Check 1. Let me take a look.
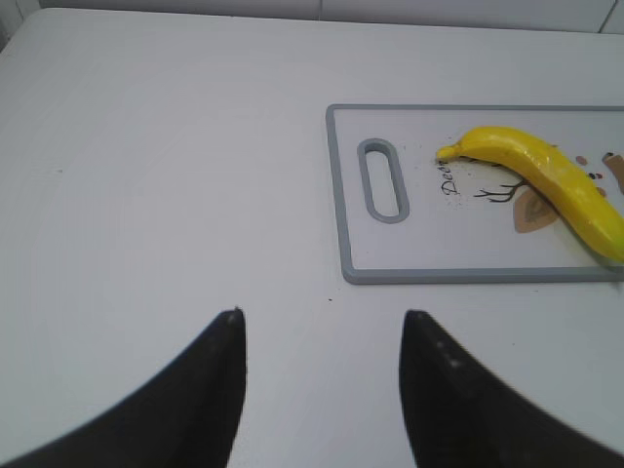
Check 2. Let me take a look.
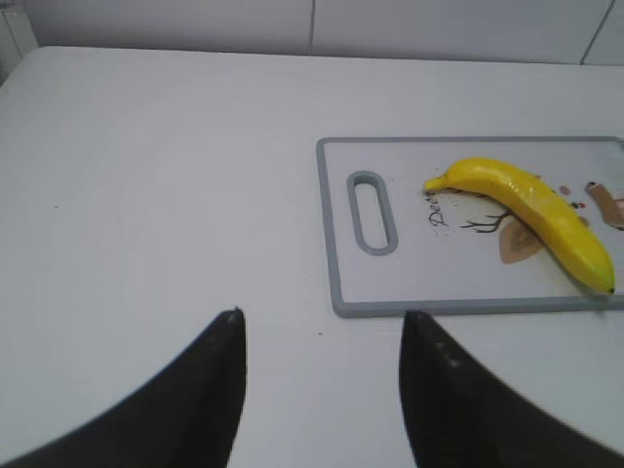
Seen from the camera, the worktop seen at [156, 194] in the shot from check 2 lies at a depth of 484 millimetres.
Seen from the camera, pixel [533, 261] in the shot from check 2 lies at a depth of 441 millimetres.
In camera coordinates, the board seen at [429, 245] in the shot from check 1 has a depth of 416 millimetres.
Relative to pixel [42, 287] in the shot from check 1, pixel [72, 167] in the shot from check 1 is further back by 83 millimetres.
